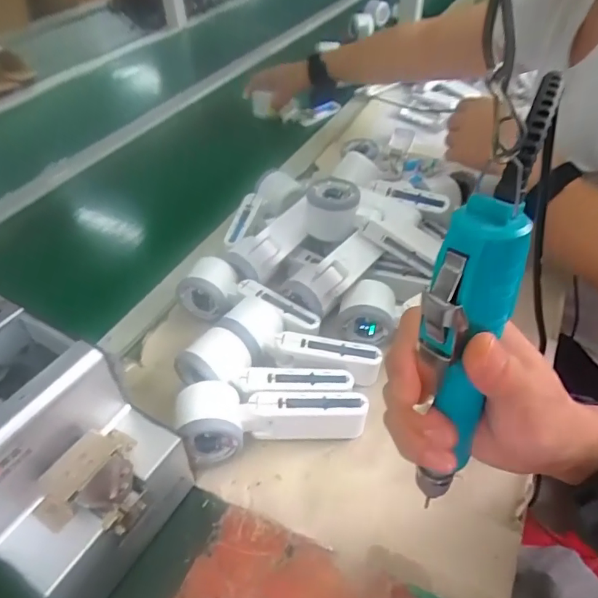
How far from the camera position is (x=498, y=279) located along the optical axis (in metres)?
0.204

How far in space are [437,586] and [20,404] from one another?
12.42 inches

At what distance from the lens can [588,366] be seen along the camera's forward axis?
0.655 metres

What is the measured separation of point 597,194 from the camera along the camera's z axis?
0.513m

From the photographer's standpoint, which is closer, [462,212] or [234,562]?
[462,212]

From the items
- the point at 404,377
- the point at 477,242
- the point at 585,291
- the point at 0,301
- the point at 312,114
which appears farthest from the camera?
the point at 312,114

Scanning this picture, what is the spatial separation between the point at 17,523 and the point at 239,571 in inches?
5.78

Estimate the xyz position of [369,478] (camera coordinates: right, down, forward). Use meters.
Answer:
(0.060, 0.152, 0.408)

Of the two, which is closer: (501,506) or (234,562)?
(234,562)

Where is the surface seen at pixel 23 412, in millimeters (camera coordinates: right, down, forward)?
(-171, 70, 298)

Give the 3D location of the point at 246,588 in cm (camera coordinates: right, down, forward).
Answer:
(-3.5, 19.2, 31.9)

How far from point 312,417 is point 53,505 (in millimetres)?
200

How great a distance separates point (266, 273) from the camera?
54.2cm

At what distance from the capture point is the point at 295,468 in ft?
1.369

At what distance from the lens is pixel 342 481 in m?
0.407

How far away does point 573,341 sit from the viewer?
2.137ft

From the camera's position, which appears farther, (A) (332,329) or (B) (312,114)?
(B) (312,114)

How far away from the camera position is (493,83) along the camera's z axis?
0.162 metres

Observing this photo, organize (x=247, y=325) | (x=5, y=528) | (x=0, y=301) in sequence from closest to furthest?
(x=5, y=528)
(x=0, y=301)
(x=247, y=325)

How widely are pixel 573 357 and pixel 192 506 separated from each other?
53.8cm

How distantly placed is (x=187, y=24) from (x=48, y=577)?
139.9 centimetres

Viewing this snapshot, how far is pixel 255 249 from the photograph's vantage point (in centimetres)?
53.1

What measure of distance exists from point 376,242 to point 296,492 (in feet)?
0.880
